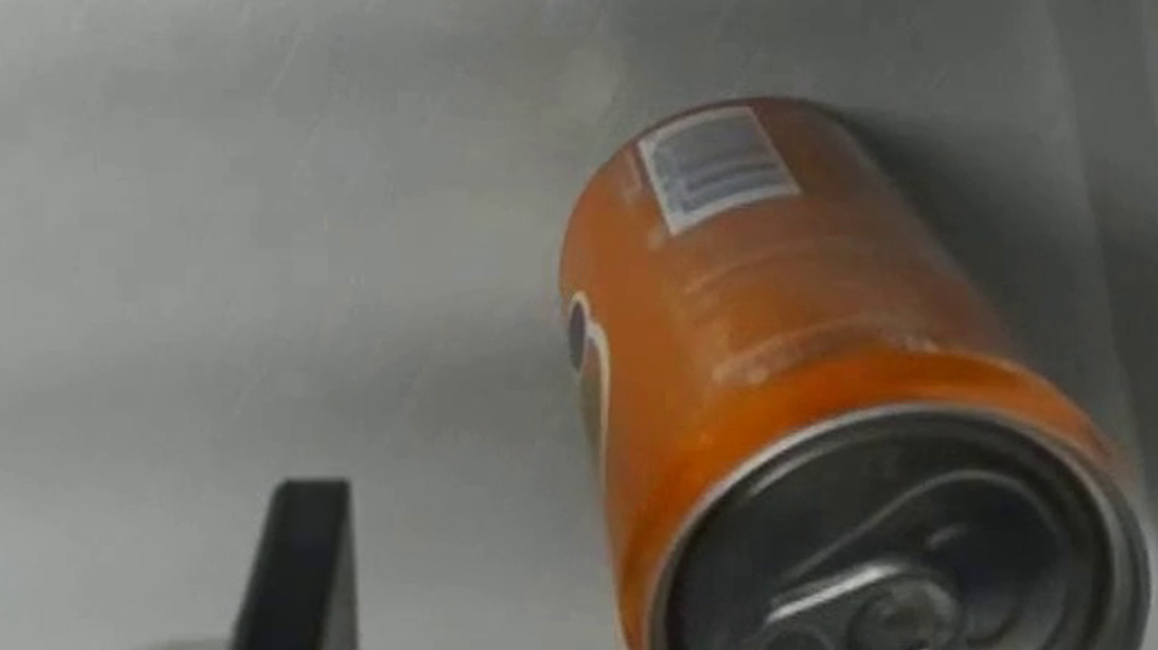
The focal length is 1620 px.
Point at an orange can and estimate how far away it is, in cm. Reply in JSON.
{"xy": [879, 553], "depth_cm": 17.2}
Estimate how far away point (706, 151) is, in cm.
23.4
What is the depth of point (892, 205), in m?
0.219
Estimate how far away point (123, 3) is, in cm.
24.5
